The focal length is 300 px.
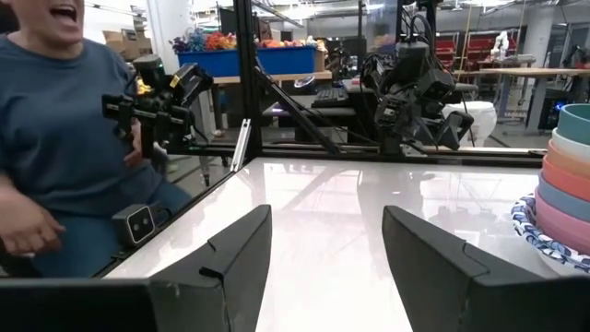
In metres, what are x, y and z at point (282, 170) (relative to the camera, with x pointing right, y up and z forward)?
(-0.043, -0.006, 0.729)

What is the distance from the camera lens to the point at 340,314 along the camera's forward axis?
0.31 metres

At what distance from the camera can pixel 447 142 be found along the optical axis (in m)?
0.54

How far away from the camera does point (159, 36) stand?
3604 mm

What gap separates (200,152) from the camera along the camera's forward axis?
0.86 metres

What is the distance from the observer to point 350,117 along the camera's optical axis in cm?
107.9

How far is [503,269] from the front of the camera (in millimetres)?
61

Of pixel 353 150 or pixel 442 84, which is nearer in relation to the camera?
pixel 442 84

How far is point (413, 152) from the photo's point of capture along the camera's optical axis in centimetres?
77.1

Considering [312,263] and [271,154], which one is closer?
[312,263]

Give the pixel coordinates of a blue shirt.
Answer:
[55, 138]

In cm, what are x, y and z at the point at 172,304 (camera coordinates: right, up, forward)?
(-1.7, -1.9, 4.0)

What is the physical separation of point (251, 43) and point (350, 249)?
546mm

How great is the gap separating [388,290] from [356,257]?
69mm

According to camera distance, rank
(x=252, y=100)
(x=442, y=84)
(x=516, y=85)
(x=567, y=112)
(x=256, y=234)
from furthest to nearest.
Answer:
(x=516, y=85), (x=252, y=100), (x=442, y=84), (x=567, y=112), (x=256, y=234)

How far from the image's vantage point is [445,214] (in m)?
0.49

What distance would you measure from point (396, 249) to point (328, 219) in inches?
16.26

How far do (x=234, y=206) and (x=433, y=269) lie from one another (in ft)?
1.68
